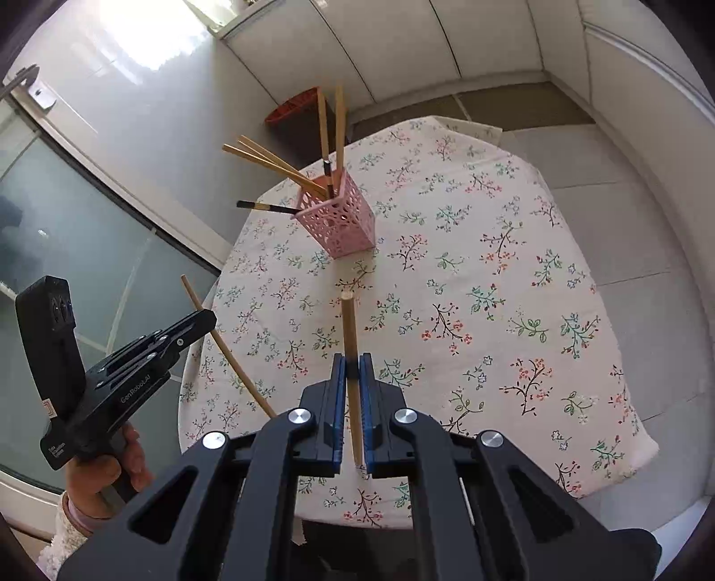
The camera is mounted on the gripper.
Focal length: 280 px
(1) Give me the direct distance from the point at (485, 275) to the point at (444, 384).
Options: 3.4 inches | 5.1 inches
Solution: 5.1 inches
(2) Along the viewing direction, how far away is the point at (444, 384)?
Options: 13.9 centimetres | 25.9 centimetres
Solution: 25.9 centimetres
